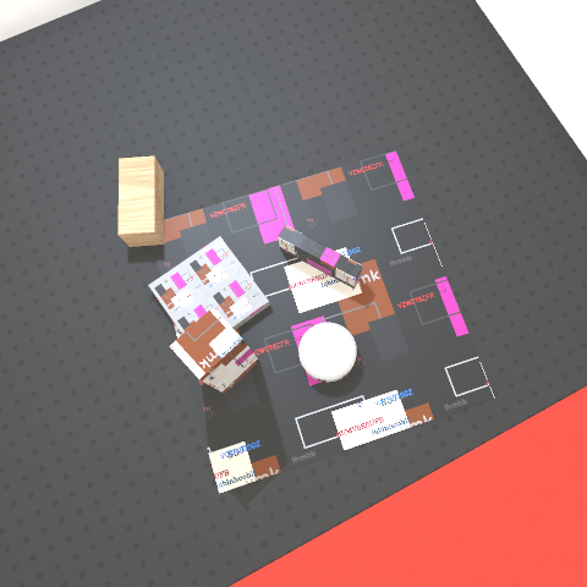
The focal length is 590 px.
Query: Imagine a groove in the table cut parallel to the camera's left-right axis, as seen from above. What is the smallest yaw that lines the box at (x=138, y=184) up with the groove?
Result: 86°
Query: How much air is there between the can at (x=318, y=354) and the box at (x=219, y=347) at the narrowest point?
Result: 60 mm
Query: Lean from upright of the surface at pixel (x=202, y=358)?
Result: 90°
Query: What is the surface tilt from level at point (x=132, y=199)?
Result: 0°
